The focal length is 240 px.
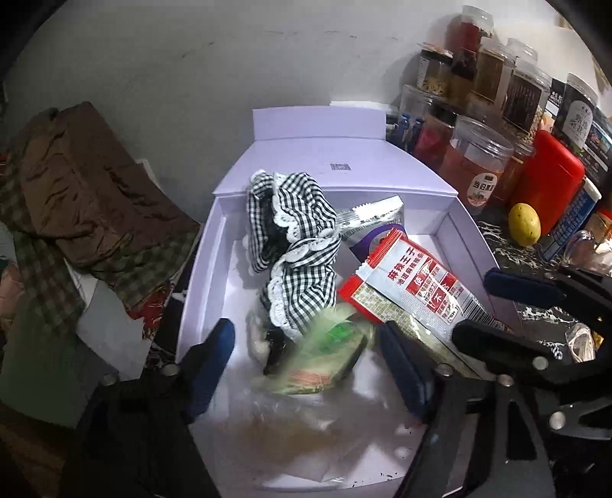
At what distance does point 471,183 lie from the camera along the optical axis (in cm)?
21.9

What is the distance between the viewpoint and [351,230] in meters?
0.171

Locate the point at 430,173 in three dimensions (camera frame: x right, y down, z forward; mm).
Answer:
(139, -95, 221)

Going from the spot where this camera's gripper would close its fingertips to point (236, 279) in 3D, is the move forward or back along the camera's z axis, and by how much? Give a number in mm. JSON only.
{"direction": "forward", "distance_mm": 66}

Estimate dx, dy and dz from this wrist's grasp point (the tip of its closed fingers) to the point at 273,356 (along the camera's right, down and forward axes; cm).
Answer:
(-1.7, 1.9, -0.8)

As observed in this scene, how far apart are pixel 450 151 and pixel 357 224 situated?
0.608 ft

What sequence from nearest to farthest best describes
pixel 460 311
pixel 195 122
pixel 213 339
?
pixel 213 339 → pixel 460 311 → pixel 195 122

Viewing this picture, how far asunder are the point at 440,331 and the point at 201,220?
0.772 meters

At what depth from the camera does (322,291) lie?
129 mm

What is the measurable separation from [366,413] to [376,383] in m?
0.023

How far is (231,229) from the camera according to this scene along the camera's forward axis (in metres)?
0.203

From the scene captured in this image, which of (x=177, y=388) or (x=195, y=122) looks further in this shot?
(x=195, y=122)

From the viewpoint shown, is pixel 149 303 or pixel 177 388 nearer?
pixel 177 388

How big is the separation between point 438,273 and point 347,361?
0.256ft

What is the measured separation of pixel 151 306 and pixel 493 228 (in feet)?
2.258

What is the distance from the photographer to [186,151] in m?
0.517

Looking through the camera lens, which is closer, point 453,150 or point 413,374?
point 413,374

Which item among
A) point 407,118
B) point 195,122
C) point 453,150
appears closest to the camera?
point 453,150

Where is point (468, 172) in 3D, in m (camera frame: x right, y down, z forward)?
(0.194, -0.102, 0.215)

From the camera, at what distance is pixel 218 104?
409mm

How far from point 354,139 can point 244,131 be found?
266 mm

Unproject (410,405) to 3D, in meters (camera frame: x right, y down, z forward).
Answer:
(0.039, 0.054, 0.069)

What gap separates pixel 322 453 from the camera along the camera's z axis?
0.113 m

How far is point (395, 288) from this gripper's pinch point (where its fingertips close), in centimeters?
5.9

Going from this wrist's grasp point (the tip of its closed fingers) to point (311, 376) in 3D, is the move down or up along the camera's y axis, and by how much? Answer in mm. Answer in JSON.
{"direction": "down", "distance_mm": 23}

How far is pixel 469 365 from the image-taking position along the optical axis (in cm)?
10.8

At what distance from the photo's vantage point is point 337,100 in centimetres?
37.8
